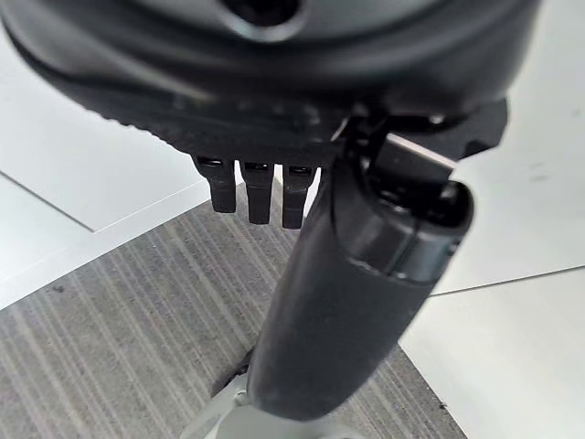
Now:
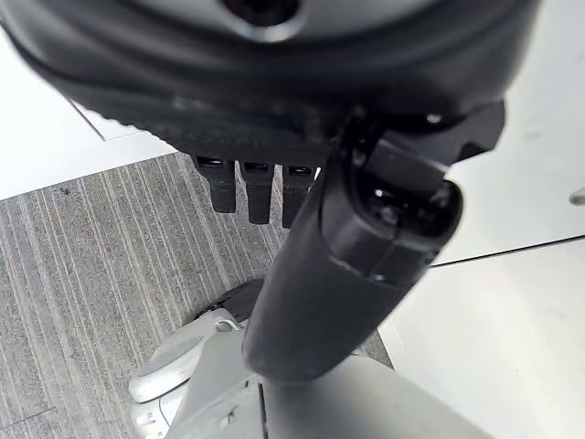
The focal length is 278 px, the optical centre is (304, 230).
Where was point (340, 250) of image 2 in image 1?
on the gripper
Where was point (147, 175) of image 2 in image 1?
[140, 252]
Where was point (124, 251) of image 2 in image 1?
[134, 336]
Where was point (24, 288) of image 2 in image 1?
[37, 402]
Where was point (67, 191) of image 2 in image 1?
[60, 289]
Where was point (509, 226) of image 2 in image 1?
[524, 256]
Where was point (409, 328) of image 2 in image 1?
[434, 344]
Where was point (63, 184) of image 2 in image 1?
[55, 282]
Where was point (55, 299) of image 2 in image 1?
[73, 405]
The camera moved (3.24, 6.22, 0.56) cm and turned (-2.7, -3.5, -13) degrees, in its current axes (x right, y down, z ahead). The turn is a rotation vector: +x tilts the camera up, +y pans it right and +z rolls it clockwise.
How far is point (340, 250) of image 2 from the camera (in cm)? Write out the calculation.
In image 1: it moves with the camera, so can't triangulate
Estimated depth ≈ 5.6 cm
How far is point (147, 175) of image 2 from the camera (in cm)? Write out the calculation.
In image 1: (140, 252)
Lens distortion: small
Corrected for the turn = (140, 252) rotated by (2.7, 3.5, 13) degrees = (163, 204)
Disparity in y = 204 - 175 = 29 px
Pixels from centre = 204 - 230 = -26 px
Depth = (focal length * move down - pixels from centre * move ahead) / disparity = (278 * 6.22 - (-26) * 0.56) / 29 = (1729.16 - (-14.56)) / 29 = 1743.72 / 29 = 60.1 cm
